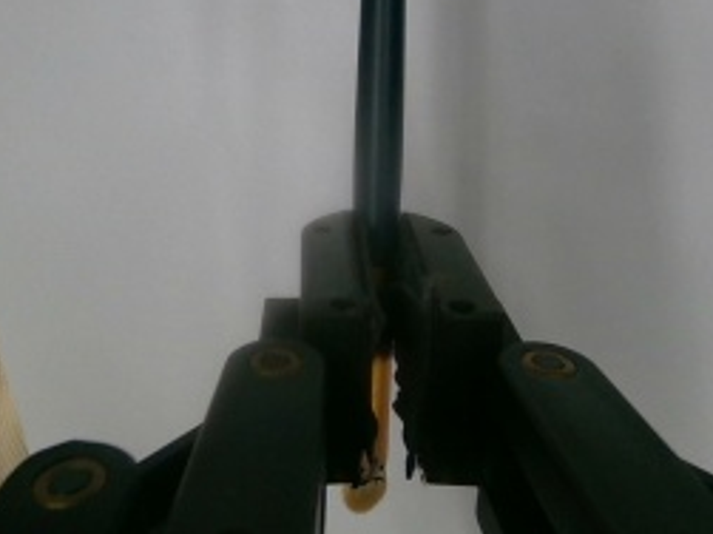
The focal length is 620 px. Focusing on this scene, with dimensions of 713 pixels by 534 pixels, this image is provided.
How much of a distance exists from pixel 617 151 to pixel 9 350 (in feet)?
0.636

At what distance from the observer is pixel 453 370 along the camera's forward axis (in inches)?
3.12

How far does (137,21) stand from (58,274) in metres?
0.080

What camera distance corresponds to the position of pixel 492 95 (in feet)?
0.593

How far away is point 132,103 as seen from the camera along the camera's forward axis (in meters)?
0.176

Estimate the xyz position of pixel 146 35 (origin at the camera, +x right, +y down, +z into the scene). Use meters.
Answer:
(-0.062, -0.068, 0.173)

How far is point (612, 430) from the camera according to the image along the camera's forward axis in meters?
0.064

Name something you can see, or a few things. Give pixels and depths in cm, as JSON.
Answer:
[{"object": "pencil", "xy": [382, 55], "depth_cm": 9.7}]

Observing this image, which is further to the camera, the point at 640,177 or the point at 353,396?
the point at 640,177

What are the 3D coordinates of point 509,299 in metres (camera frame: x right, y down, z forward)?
(0.046, 0.010, 0.190)

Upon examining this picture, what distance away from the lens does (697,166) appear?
187 millimetres

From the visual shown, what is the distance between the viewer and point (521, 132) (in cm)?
18.3

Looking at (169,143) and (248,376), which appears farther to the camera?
(169,143)

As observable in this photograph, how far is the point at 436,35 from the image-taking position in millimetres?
177

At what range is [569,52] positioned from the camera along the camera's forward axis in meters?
0.180

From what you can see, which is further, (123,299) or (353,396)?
(123,299)

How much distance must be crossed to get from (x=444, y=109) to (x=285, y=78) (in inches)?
1.86

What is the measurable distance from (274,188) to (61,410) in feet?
0.318
